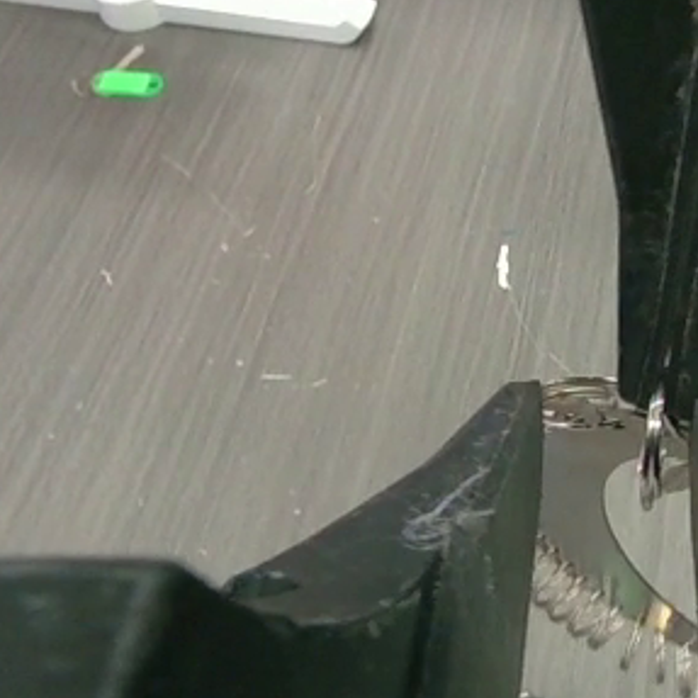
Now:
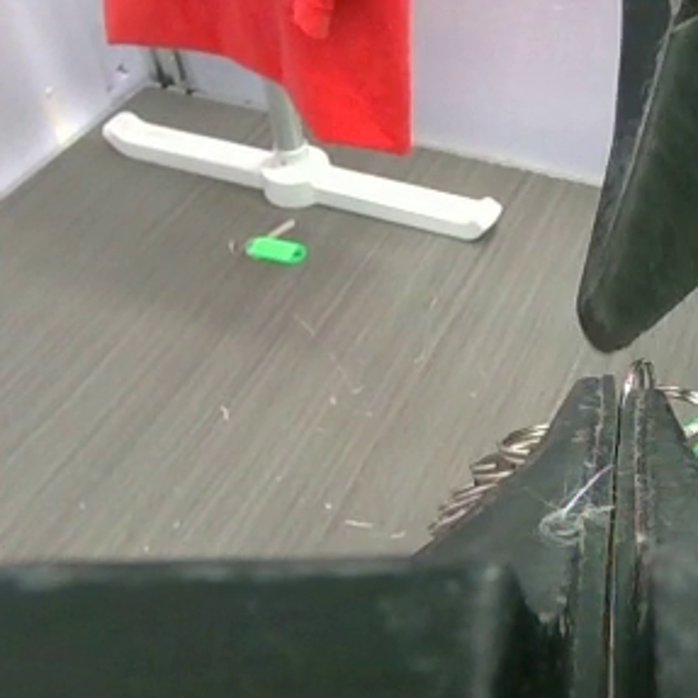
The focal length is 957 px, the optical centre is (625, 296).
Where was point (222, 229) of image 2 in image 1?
[61, 67]
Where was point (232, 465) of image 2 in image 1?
[126, 333]
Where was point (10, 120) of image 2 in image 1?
out of view
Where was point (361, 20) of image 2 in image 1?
out of view
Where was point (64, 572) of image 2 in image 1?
on the gripper
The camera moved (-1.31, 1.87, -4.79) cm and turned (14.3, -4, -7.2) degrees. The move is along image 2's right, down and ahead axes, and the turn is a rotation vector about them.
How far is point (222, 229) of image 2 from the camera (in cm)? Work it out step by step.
Same point in image 1: (61, 67)
Lens distortion: too large to triangulate
Depth by eye ≈ 78.0 cm
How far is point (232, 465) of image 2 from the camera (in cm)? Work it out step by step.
Same point in image 1: (126, 333)
Lens distortion: small
Without the rotation = (126, 333) rotated by (-14.3, 4, 7.2) degrees = (178, 513)
Parallax in x = 178 - 232 = -54 px
Pixels from centre = 178 - 625 = -447 px
Depth = (focal length * move right - pixels from centre * move ahead) / parallax = (957 * (-1.31) - (-447) * (-4.79)) / (-54) = (-1253.67 - 2141.13) / (-54) = -3394.8 / (-54) = 62.9 cm
